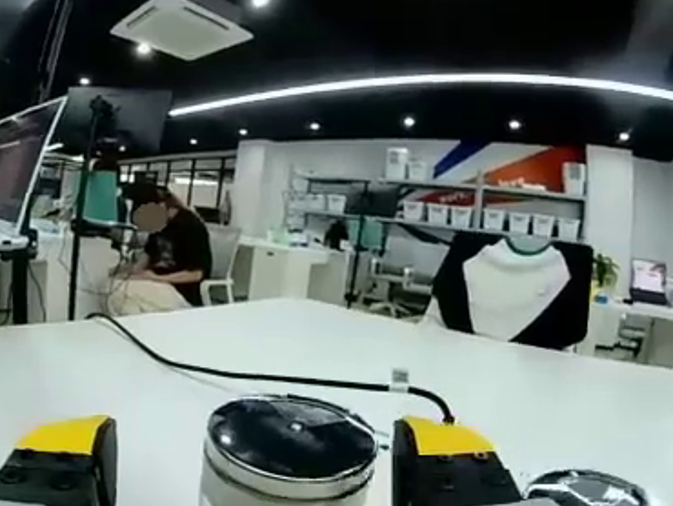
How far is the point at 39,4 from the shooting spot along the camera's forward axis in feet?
1.151

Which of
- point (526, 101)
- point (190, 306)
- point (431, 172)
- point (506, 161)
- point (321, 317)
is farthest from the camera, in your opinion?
point (431, 172)

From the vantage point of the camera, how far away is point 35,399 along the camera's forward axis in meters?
0.250

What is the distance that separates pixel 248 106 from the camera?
5260 millimetres

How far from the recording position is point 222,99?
14.861 feet

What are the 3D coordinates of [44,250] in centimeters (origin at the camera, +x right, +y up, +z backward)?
(-139.8, 1.2, -146.6)

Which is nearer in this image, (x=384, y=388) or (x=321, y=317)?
(x=384, y=388)

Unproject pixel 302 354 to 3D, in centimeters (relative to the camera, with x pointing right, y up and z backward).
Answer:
(-4.8, -15.2, -56.3)

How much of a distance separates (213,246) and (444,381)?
1935mm

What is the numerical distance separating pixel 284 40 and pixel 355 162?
2.369 m

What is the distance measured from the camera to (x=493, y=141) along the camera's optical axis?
485.9 cm

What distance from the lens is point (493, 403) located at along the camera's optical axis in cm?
45.0

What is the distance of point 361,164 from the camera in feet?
18.280

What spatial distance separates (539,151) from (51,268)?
5330 mm

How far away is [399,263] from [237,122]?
322.8cm

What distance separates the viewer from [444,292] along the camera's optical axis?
1.054 meters

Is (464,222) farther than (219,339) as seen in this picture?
Yes

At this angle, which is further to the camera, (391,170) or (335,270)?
(391,170)

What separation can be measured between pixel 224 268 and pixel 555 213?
3.959 meters

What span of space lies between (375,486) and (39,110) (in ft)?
2.421

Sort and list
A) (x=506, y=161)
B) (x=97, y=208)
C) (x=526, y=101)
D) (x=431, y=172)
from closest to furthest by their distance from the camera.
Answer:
1. (x=97, y=208)
2. (x=526, y=101)
3. (x=506, y=161)
4. (x=431, y=172)

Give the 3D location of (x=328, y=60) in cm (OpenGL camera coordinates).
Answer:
(-1.0, 212.7, -390.7)

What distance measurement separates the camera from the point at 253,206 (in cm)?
543.9
